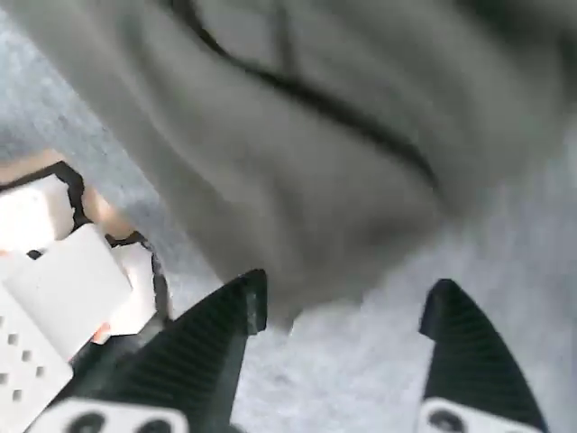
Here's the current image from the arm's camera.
### Could you estimate how far the spot at (x=93, y=161) is from the camera? Use a full sentence.
The spot at (x=93, y=161) appears at a camera distance of 7.7 inches.

### Could you estimate how far the olive cloth at (x=297, y=135) is from the camera? Use a full sentence.
The olive cloth at (x=297, y=135) appears at a camera distance of 6.3 inches.

### Could you estimate how far the spot at (x=196, y=88) is from the camera? Use a full sentence.
The spot at (x=196, y=88) appears at a camera distance of 6.3 inches.

